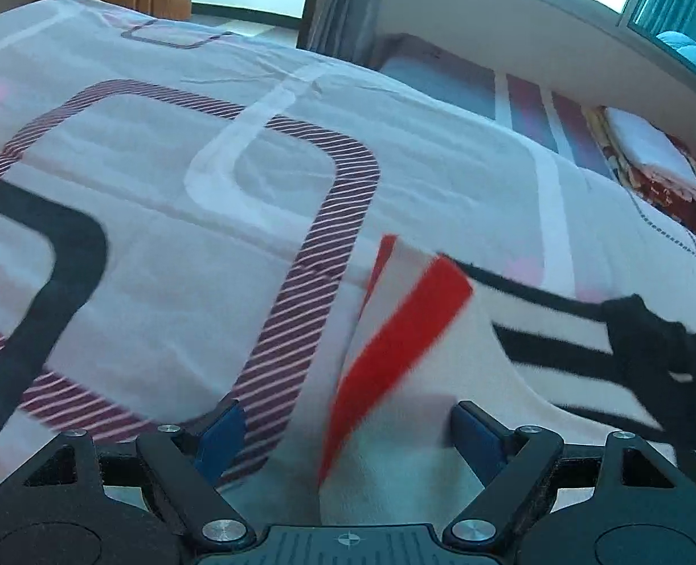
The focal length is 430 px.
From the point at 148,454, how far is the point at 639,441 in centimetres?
11.4

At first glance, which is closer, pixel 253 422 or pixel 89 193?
pixel 253 422

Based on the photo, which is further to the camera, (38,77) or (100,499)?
(38,77)

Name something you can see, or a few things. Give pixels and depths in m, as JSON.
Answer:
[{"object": "bedspread", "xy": [150, 195], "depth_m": 0.213}, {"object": "black collar", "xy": [673, 349], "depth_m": 0.218}, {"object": "garment", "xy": [463, 355], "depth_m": 0.162}]

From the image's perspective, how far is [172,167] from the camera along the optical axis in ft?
0.76

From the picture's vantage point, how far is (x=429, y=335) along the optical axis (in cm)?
16.5

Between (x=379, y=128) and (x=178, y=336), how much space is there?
0.721 feet

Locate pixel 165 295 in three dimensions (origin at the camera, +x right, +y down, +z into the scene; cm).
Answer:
(-8.1, 0.5, 17.8)

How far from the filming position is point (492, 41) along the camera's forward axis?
56.62 inches

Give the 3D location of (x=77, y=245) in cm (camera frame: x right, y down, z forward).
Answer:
(-13.4, -2.0, 18.1)

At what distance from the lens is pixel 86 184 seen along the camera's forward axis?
20.8 cm

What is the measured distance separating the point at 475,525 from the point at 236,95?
31.9 cm

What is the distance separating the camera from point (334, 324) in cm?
18.9

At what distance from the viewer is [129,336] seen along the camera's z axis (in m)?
0.16

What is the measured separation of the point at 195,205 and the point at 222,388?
0.11 m

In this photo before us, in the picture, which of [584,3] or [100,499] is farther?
[584,3]

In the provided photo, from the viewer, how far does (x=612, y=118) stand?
120.0 centimetres

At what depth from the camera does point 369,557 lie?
5.3 cm
